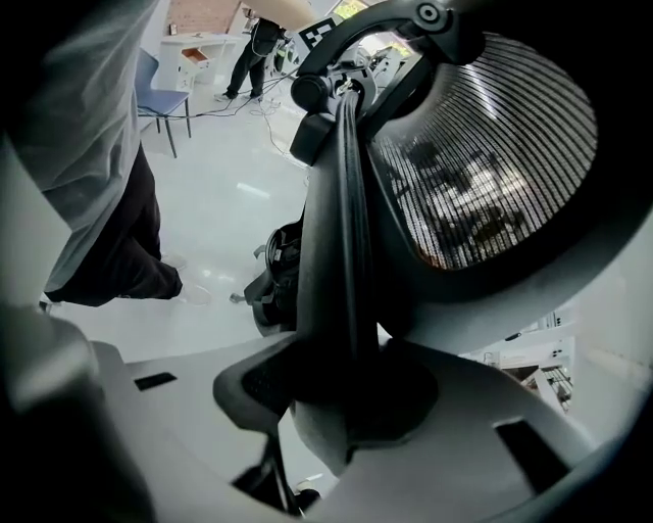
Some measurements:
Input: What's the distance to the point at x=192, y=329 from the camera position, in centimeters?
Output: Around 71.4 centimeters.
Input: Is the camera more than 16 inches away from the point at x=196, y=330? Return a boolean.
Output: True
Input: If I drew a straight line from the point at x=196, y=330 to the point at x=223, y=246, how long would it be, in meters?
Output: Around 0.610 meters.
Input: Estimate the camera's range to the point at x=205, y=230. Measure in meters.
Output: Around 0.941 meters.
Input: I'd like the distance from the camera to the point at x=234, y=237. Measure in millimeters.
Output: Around 1089 millimeters.
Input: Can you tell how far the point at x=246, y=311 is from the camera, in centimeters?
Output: Around 98.0 centimeters.
